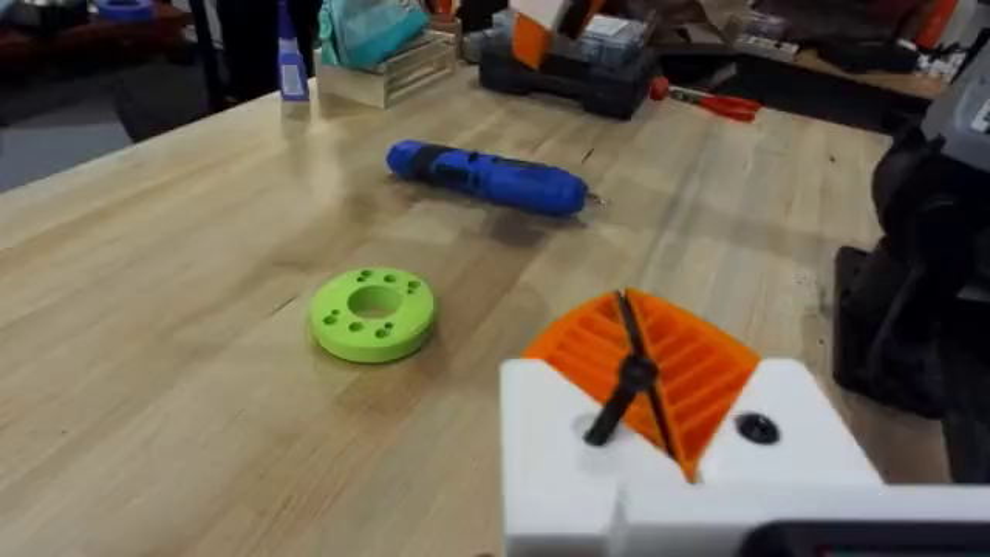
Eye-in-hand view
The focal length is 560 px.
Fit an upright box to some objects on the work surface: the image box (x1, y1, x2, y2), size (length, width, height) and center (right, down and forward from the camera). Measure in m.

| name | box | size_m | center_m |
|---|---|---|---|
| green plastic disc | [309, 268, 435, 364] | [0.083, 0.082, 0.021] | [-0.088, 0.029, 0.407] |

